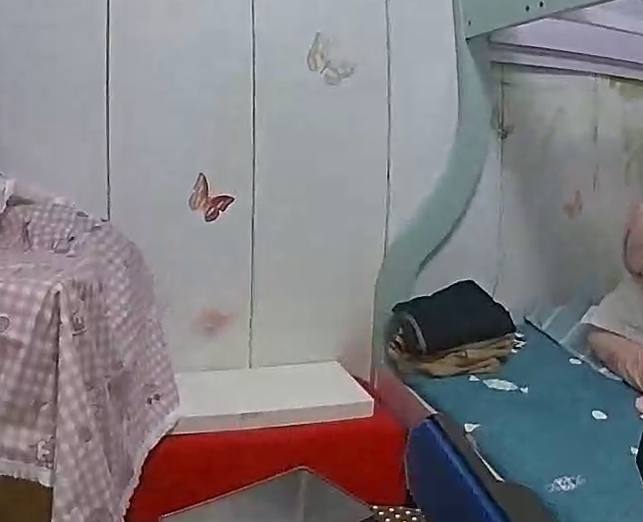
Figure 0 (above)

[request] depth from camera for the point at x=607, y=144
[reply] 1.99 meters
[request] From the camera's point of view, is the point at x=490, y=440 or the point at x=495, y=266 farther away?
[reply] The point at x=495, y=266
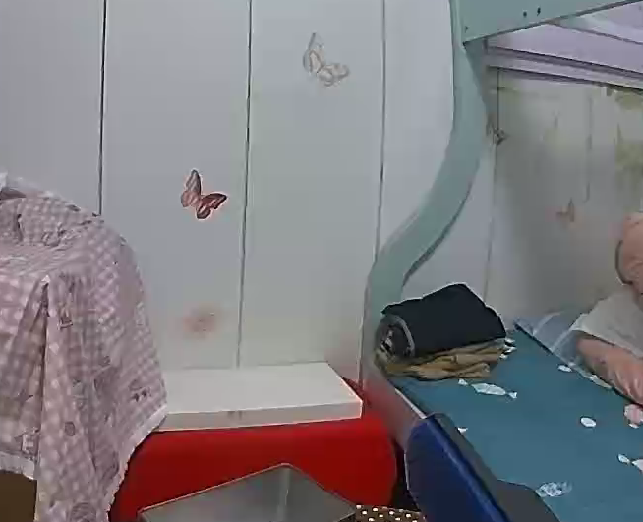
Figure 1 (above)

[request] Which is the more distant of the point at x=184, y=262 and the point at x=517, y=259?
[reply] The point at x=517, y=259
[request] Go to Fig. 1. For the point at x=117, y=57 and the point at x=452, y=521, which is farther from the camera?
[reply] The point at x=117, y=57
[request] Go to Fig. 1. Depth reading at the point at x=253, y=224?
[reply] 1.71 meters
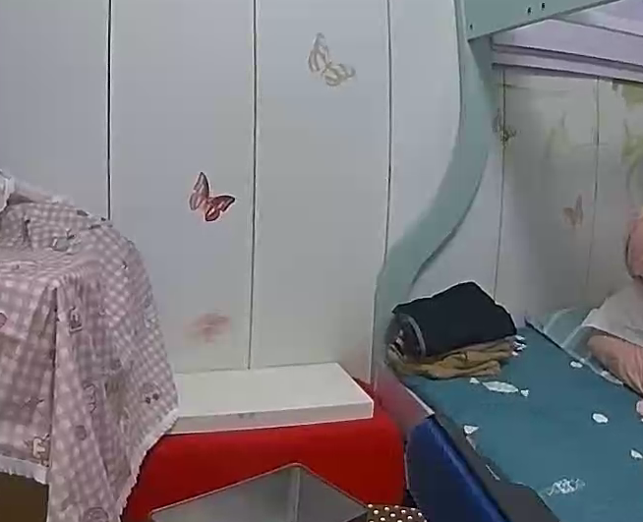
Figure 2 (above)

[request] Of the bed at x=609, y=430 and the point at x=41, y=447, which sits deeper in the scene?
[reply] The bed at x=609, y=430
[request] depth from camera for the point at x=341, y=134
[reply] 1.73 meters
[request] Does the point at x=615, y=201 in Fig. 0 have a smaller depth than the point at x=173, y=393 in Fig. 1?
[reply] No
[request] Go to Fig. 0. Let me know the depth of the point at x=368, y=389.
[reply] 1.85 meters
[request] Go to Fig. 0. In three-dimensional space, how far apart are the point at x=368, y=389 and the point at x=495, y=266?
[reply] 0.57 meters
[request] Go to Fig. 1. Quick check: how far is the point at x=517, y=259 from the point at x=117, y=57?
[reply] 1.40 meters
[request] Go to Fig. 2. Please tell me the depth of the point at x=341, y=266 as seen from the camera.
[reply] 1.80 meters
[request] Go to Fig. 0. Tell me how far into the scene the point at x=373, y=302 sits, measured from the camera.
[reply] 1.86 meters
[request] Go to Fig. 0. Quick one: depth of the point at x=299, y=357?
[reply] 1.82 meters
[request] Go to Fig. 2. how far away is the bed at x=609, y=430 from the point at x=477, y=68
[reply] 1.10 meters
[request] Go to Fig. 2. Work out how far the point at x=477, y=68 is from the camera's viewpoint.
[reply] 1.77 meters
